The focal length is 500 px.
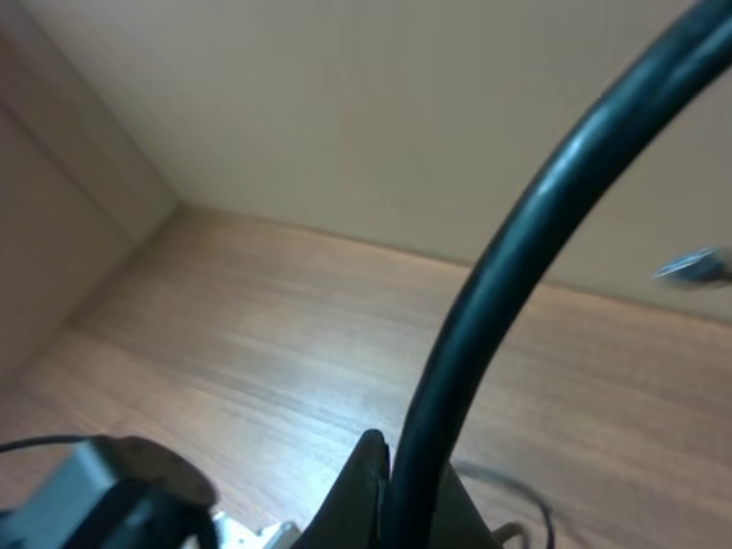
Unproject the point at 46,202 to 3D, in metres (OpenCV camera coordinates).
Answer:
(-0.472, -0.108, 0.763)

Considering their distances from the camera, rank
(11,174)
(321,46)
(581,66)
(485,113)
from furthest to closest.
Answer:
(11,174) → (321,46) → (485,113) → (581,66)

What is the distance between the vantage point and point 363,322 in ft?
1.99

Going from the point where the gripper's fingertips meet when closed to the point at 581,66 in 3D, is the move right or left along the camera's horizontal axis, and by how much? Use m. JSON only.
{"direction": "right", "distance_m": 0.149}

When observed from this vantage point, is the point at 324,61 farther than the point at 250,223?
No

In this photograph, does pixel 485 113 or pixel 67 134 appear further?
pixel 67 134

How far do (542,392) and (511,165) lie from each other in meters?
0.22

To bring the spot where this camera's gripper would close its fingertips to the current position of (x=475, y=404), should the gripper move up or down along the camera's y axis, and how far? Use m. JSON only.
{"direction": "down", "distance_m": 0.096}

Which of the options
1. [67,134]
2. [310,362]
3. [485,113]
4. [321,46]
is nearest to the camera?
[485,113]

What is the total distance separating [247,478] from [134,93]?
0.55m

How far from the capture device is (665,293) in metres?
0.47

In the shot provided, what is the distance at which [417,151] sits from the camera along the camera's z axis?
1.659ft

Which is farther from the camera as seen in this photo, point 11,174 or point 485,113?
point 11,174

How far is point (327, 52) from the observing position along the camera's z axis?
465 millimetres

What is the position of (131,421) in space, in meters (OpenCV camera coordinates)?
(-0.289, 0.183, 0.633)

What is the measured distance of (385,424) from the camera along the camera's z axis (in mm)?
512

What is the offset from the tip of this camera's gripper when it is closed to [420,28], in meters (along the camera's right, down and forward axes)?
(0.037, -0.232, 0.296)

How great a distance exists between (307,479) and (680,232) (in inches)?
16.55

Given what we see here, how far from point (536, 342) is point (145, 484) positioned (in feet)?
1.31

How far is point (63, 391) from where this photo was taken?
71.2cm

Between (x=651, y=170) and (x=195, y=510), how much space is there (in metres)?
0.39

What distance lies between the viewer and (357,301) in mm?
634

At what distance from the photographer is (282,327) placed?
2.127ft

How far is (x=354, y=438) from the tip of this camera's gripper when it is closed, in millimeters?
441

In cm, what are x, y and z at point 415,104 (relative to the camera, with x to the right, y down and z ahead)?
(4.7, -15.8, 45.7)

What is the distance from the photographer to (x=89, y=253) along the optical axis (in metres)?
0.83

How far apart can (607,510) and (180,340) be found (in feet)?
1.82
